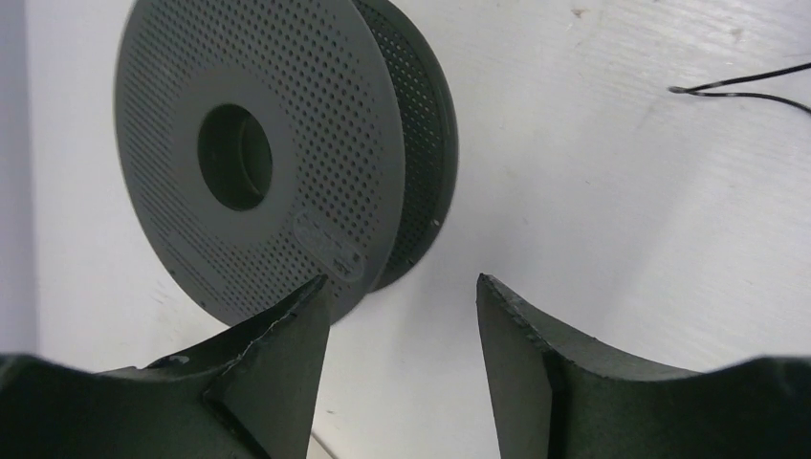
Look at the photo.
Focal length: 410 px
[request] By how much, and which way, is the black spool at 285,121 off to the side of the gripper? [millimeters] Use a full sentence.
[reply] Taken left-right from the claw, the black spool at 285,121 is located 54 mm left.
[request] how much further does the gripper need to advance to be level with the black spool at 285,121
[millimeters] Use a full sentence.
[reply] The forward distance from the fingertips along the gripper's axis to the black spool at 285,121 is 79 mm.
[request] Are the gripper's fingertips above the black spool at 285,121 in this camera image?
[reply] No.
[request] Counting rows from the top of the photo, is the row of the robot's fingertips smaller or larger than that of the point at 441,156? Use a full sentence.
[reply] The row number is larger for the robot's fingertips.
